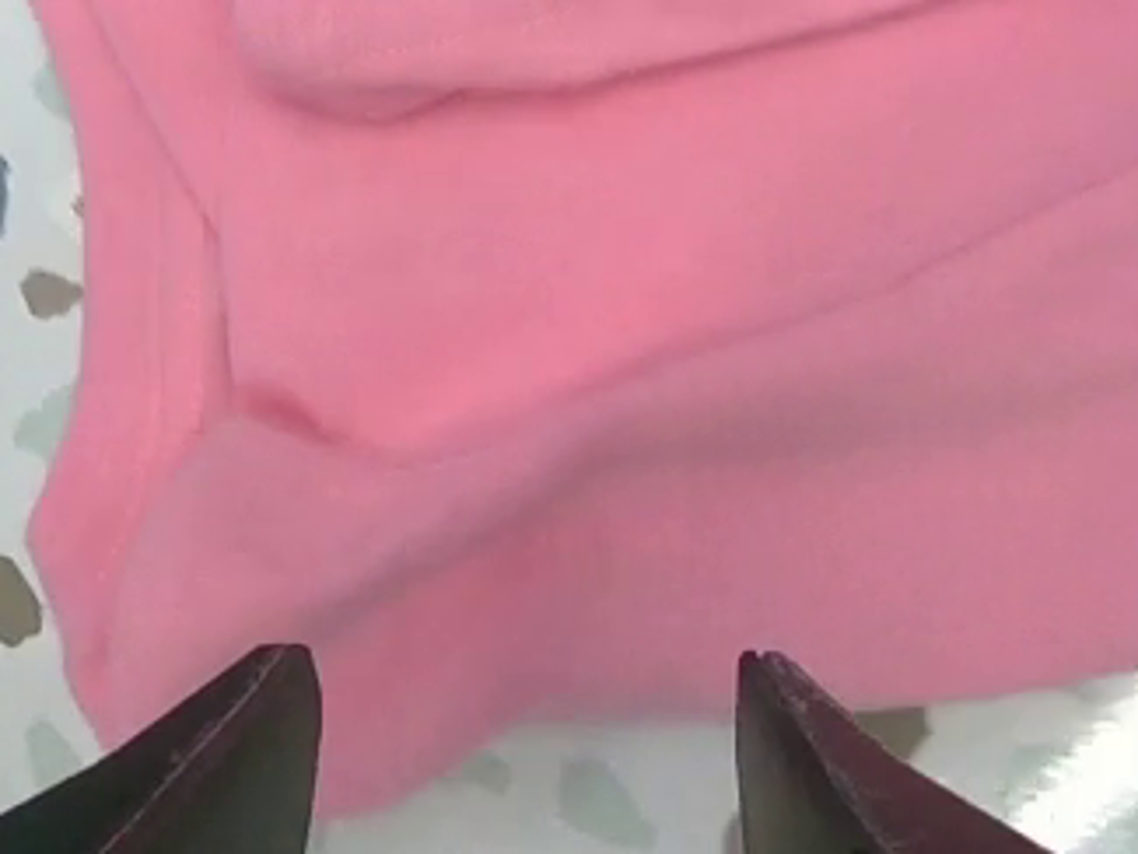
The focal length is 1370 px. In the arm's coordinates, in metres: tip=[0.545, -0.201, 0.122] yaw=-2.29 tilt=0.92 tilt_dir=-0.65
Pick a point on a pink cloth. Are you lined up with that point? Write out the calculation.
Pink cloth: pixel (929, 145)
Spot straight below the gripper: (590, 631)
Gap right in the image ≈ 0.058 m
Gap up in the image ≈ 0.083 m
Image right, in the arm's axes = (cos(yaw), sin(yaw)) = (cos(-2.29), sin(-2.29)) = (-0.659, -0.752)
Image up, in the arm's axes = (-sin(yaw), cos(yaw)) = (0.752, -0.659)
Move = gap right · image right + gap up · image up = 0.058 · (-0.659, -0.752) + 0.083 · (0.752, -0.659) = (0.024, -0.098) m
Goal = tip + move = (0.545, -0.201) + (0.024, -0.098) = (0.569, -0.299) m
Length of the move = √(0.024² + (-0.098)²) = 0.101 m
Lined up (within 0.02 m)? 0.101 ≥ 0.02, so no
